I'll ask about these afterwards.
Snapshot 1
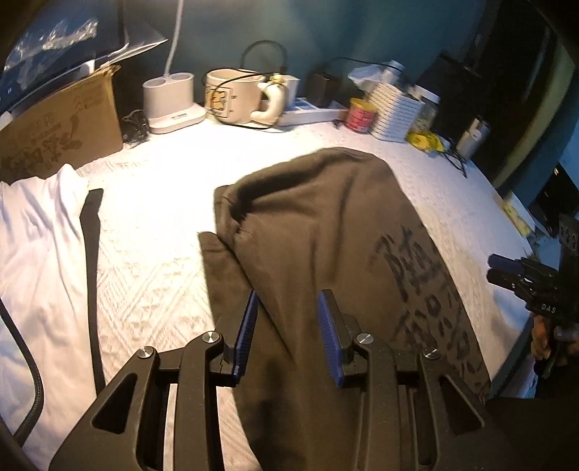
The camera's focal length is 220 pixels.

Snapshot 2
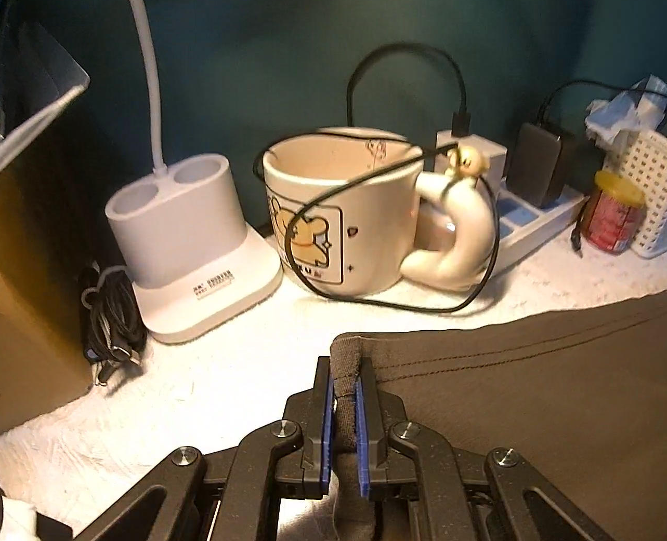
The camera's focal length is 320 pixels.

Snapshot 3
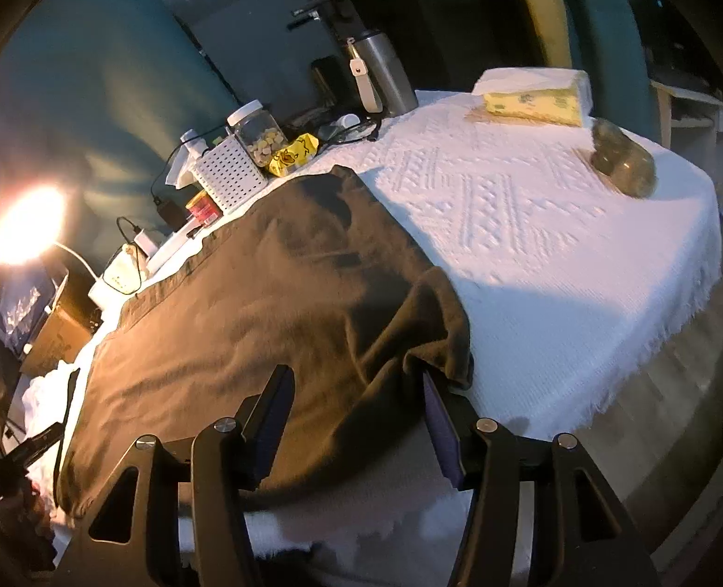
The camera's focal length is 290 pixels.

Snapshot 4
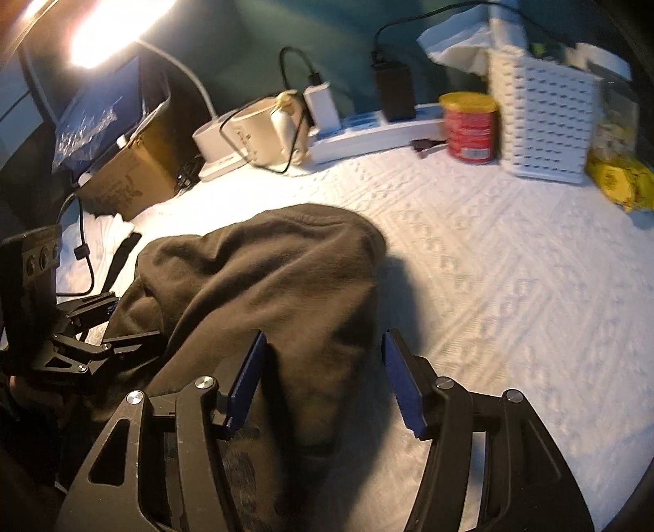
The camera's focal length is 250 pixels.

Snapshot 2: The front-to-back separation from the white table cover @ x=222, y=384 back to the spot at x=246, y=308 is 0.037 metres.
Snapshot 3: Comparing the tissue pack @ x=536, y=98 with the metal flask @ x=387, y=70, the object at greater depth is the metal flask.
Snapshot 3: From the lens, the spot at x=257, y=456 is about 0.069 metres away.
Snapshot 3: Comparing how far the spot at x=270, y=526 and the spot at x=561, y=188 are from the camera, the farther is the spot at x=561, y=188.
